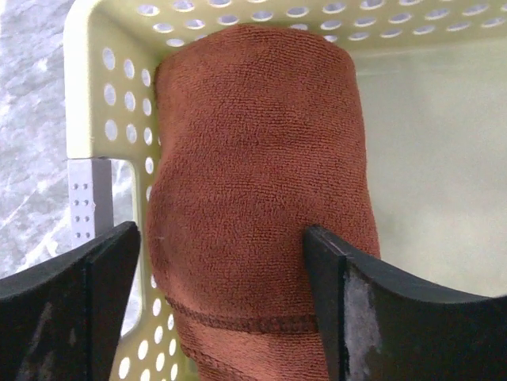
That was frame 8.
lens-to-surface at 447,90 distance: 179mm
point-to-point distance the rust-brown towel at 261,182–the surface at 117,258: 62mm
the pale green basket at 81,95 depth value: 125mm
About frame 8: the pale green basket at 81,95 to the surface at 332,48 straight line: 109mm
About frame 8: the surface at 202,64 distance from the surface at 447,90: 124mm
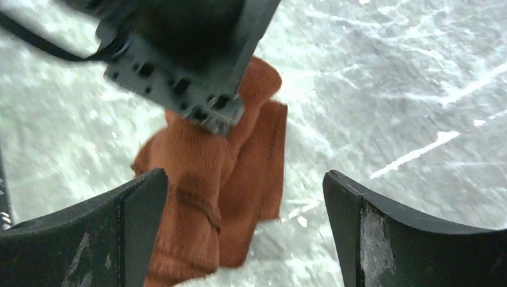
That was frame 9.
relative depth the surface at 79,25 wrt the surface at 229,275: 85mm
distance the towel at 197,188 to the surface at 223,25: 95mm
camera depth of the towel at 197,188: 166mm
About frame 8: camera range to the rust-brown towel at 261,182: 141mm
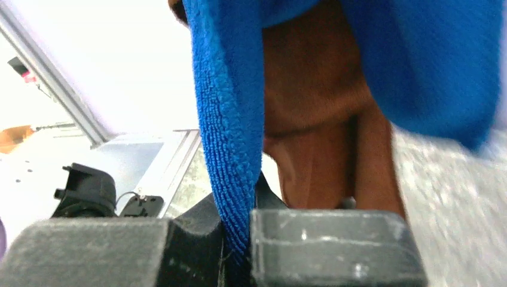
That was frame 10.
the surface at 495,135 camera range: 418mm
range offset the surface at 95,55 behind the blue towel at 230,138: 436mm
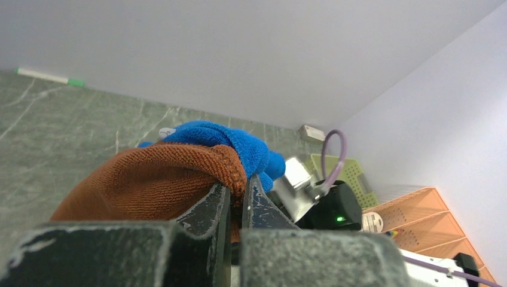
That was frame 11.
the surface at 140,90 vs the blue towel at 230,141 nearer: the blue towel at 230,141
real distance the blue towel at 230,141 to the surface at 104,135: 544mm
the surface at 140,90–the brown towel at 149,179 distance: 626mm
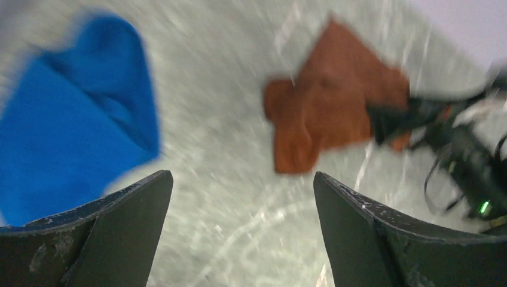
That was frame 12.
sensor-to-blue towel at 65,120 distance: 256mm
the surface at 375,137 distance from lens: 396mm
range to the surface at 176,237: 339mm
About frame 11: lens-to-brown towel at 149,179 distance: 132mm
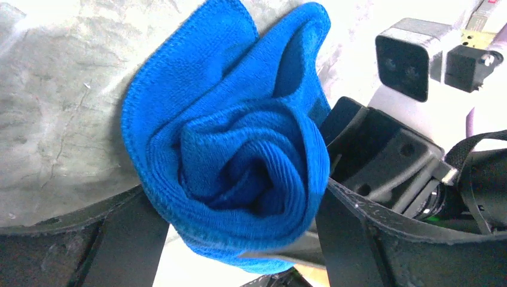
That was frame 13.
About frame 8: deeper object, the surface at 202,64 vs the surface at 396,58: the surface at 396,58
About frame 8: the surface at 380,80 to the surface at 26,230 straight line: 239mm
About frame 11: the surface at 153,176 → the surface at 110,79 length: 610mm
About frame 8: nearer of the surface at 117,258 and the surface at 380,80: the surface at 117,258
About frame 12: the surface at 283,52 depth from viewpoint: 389mm
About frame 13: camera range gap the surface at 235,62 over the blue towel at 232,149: 26mm
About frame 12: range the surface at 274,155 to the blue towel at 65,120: 256mm
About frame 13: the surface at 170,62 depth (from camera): 110mm
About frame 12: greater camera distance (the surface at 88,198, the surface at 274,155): the surface at 274,155
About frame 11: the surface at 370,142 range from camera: 1023mm
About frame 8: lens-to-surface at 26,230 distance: 223mm
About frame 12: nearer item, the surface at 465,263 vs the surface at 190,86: the surface at 465,263
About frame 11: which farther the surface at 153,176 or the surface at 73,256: the surface at 153,176
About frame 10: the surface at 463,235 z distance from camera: 318mm
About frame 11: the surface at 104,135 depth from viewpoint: 581mm
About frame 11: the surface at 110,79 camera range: 631mm
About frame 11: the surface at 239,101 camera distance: 826mm
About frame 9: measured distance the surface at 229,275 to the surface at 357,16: 302mm
